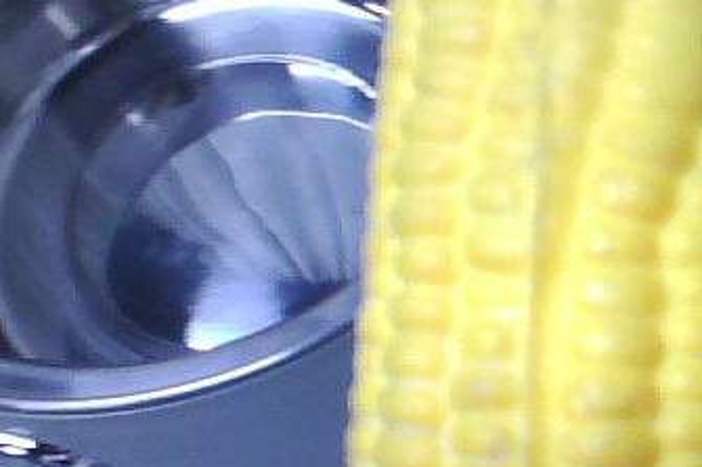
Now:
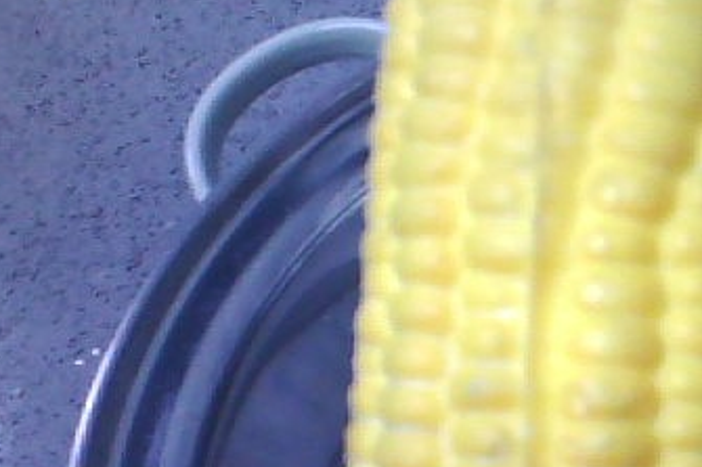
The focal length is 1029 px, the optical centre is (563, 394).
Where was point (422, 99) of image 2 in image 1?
moved
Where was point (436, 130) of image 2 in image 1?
moved
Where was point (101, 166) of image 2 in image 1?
out of view
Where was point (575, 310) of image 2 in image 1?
moved
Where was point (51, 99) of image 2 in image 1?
out of view
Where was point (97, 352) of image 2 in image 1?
out of view
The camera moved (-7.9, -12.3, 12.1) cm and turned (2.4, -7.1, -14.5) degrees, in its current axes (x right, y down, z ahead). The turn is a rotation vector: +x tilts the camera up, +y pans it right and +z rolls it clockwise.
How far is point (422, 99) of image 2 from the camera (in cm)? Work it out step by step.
Match in image 1: it moved, so can't triangulate
Estimated depth ~ 8.7 cm
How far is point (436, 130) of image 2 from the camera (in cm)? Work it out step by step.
Match in image 1: it moved, so can't triangulate
Estimated depth ~ 8.6 cm
